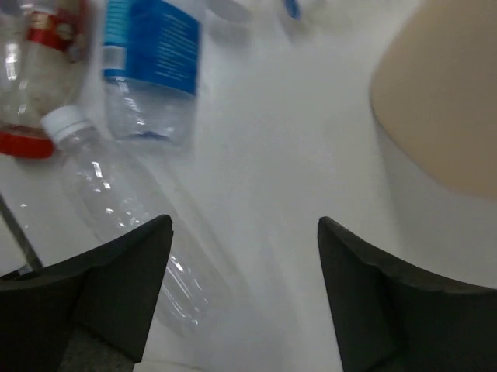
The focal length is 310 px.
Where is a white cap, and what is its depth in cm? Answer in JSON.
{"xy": [64, 120], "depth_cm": 23.5}
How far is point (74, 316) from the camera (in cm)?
7.0
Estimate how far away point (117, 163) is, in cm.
27.8
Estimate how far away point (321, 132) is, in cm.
31.1
